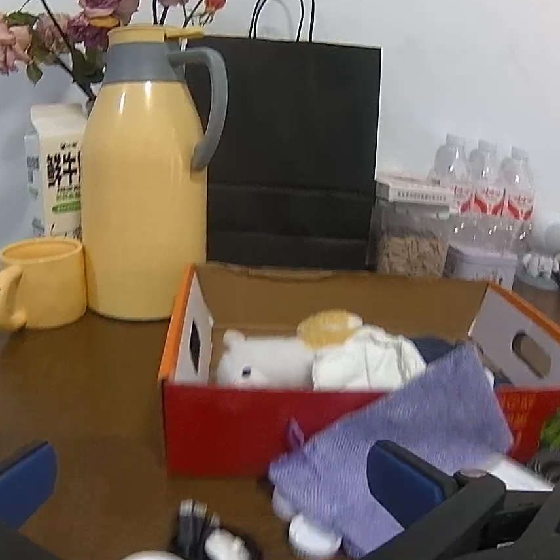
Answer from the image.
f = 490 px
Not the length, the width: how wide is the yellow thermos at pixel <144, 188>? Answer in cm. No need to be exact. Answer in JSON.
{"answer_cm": 13}
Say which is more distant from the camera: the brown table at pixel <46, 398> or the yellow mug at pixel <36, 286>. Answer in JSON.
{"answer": "yellow mug"}
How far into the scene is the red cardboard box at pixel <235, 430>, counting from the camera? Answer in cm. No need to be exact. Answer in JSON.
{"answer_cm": 28}
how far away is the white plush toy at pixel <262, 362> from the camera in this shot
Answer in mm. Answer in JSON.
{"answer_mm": 351}
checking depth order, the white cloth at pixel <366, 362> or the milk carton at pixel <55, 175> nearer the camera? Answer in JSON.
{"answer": "white cloth"}
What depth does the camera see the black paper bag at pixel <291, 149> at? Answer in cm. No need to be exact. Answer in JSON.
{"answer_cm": 60}
